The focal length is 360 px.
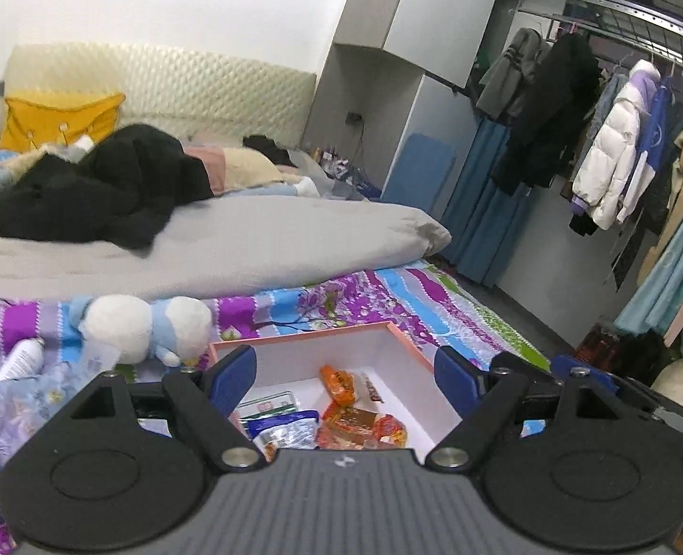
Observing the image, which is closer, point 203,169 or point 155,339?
point 155,339

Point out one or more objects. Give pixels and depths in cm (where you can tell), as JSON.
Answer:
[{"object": "grey duvet", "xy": [299, 236], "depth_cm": 97.0}, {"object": "clothes rack", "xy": [629, 35]}, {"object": "pink-rimmed box", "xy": [409, 346], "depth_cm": 62.6}, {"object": "floral sheet", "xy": [394, 294], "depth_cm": 100.4}, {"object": "bed", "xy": [252, 247], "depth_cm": 86.3}]

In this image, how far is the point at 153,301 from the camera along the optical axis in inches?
25.26

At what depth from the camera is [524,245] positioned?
2.37m

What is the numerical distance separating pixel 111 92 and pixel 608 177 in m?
2.26

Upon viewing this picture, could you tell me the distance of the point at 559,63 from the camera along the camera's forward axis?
3.647 feet

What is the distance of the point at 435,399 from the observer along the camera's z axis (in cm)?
57.3

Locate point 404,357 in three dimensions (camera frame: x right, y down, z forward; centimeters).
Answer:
(11.4, 14.7, 63.5)

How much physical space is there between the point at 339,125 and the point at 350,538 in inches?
96.39

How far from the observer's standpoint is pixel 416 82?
6.130 ft

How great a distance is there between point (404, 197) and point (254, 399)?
68.77 inches

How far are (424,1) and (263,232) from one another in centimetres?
162.6

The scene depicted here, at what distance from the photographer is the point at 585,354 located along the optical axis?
156.6cm

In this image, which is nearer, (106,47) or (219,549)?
(219,549)

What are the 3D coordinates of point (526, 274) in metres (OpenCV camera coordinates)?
(1.368, -0.019, 2.390)

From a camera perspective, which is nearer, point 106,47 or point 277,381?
point 277,381

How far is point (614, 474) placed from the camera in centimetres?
4.4

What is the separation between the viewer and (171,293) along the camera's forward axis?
66.4 centimetres
